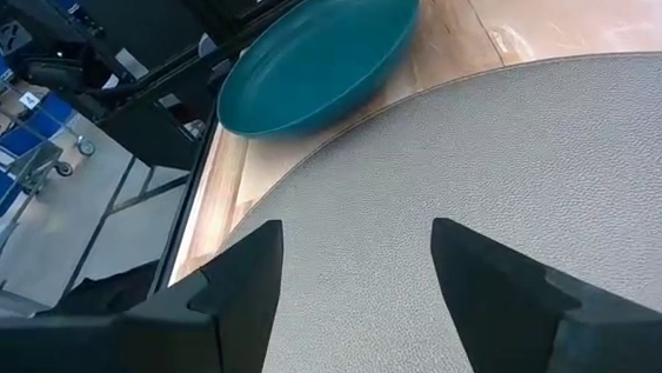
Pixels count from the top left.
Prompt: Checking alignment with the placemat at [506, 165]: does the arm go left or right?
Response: right

